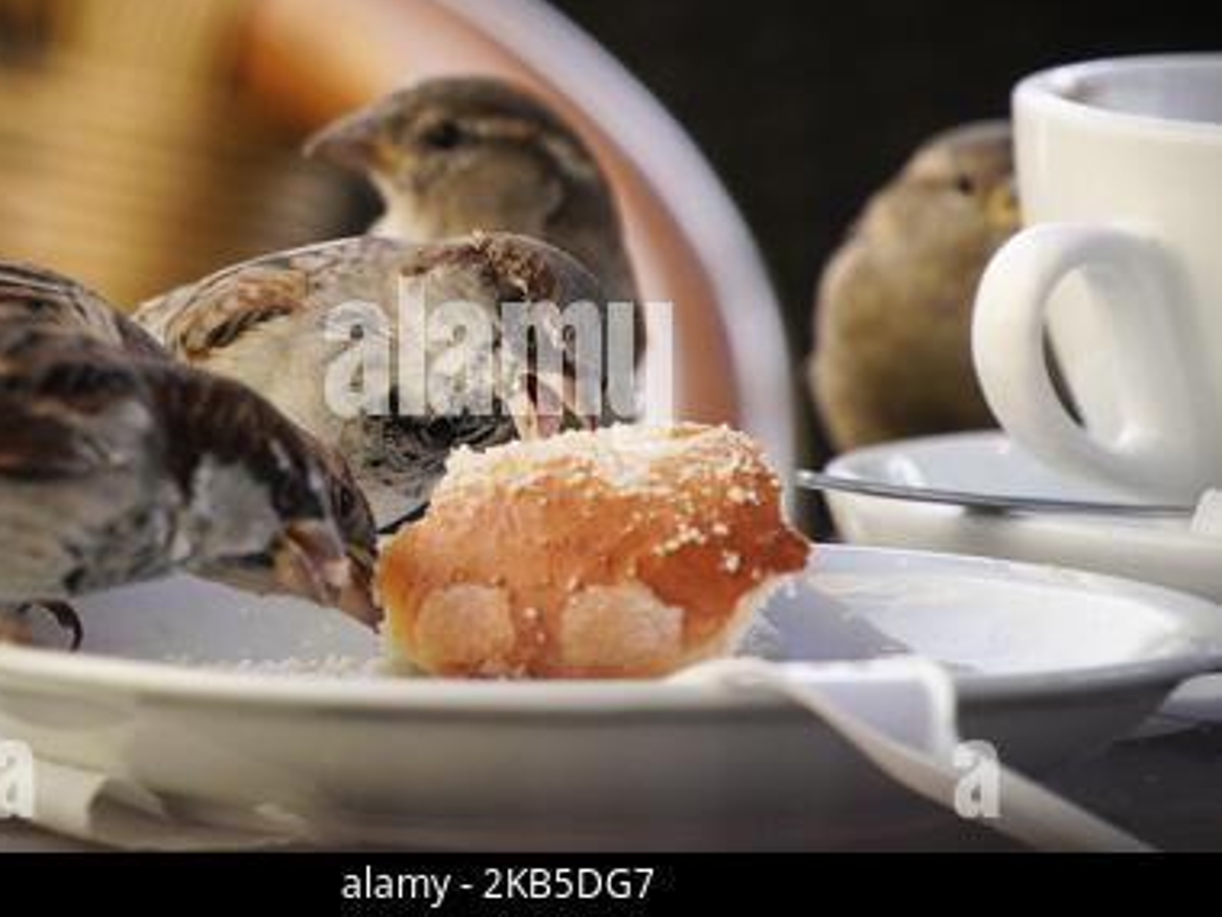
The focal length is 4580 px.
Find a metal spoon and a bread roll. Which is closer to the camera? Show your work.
Metal spoon: pixel (988, 500), depth ~ 73.4 cm
Bread roll: pixel (586, 555), depth ~ 62.1 cm
Compare the depths: 62.1 < 73.4
Closer: bread roll
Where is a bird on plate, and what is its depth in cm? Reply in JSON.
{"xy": [426, 358], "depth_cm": 75.7}
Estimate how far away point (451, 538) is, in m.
0.629
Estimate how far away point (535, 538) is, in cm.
62.2
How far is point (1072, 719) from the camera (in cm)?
59.0
